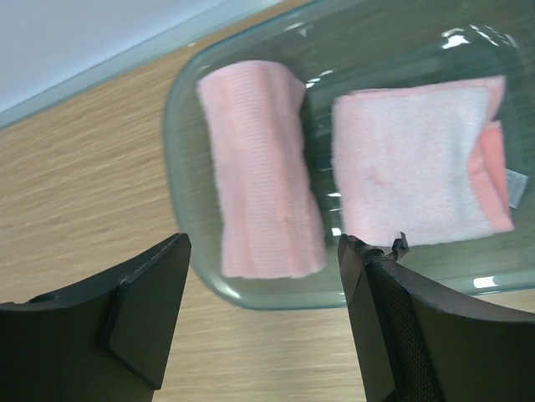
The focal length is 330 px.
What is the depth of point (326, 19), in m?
0.335
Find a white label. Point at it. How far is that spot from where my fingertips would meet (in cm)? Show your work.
Where the fingertips would meet: pixel (262, 240), depth ~ 14.9 cm
White label: pixel (517, 180), depth ~ 28.9 cm
Forward = object depth - fingertip depth = 28.9 - 14.9 = 14.0 cm
Right of the fingertips ~ 22.4 cm
Down from the fingertips ~ -3.6 cm
Distance = sqrt(forward**2 + right**2 + down**2) = sqrt(14.0**2 + 22.4**2 + (-3.6)**2) = 26.7 cm
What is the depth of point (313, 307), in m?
0.299
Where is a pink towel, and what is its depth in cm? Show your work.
Location: (252, 100)
Edge pixels: (247, 61), (275, 277)
Span in the image = sqrt((275 - 247)**2 + (277 - 61)**2) = 218 px
Actual span ~ 18.9 cm
Depth = focal length * actual span / span in the image = 330 * 18.9 / 218 = 28.6 cm
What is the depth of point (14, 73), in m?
0.418
